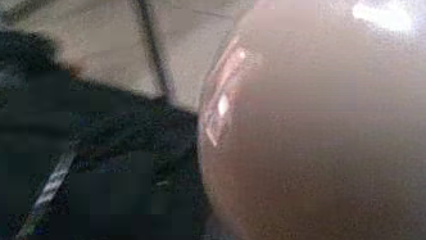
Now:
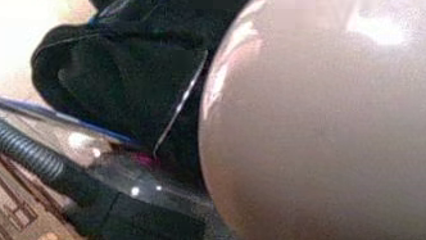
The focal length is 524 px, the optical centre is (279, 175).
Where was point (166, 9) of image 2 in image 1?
[26, 102]
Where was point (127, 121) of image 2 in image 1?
out of view
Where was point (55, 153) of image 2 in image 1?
out of view
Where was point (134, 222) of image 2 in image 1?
out of view
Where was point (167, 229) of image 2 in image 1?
out of view
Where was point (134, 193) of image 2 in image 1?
out of view
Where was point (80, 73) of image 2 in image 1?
out of view
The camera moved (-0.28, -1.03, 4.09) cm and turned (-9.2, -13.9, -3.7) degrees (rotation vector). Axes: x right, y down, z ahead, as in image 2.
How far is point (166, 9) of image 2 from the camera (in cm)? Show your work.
Same point in image 1: (26, 102)
Lens distortion: small
Without the rotation = (26, 102) rotated by (9.2, 13.9, 3.7) degrees = (170, 11)
Disparity in x = 170 − 166 = 4 px, too small to triangulate
Depth by eye ≈ 89.9 cm
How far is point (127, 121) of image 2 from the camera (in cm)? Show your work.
Same point in image 1: out of view, so can't triangulate
Depth by eye ≈ 71.1 cm
